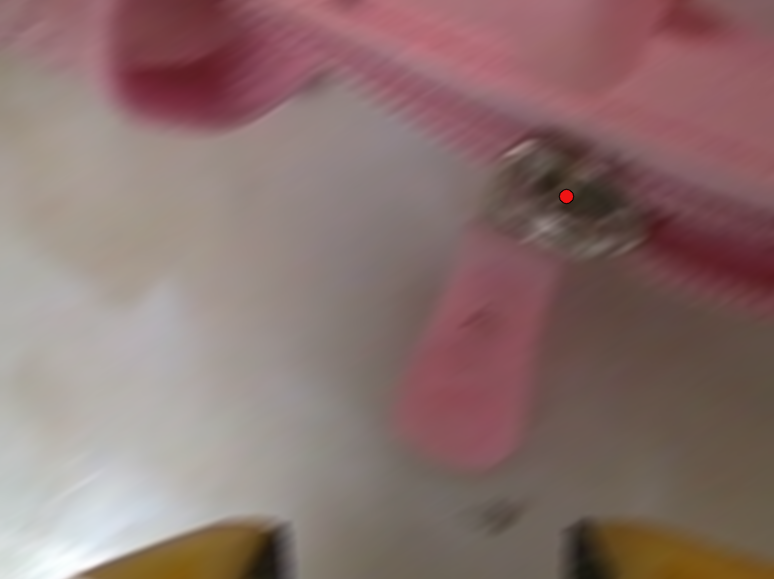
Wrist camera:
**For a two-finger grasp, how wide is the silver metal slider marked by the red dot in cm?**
1.4

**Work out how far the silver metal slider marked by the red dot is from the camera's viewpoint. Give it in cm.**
9.6

